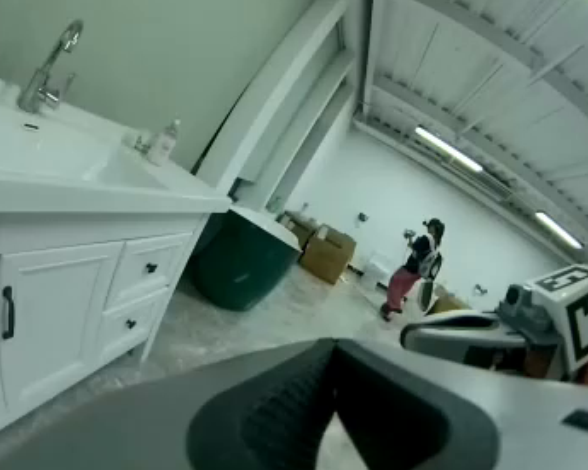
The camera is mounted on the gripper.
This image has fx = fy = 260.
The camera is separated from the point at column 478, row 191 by 351 centimeters.
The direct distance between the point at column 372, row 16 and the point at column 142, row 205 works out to 256 centimeters.
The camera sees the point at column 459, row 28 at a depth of 134 centimeters.
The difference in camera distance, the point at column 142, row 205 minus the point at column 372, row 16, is -131 centimeters.
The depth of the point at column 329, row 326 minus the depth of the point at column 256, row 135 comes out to 28 centimeters.
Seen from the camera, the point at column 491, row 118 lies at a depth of 227 centimeters.
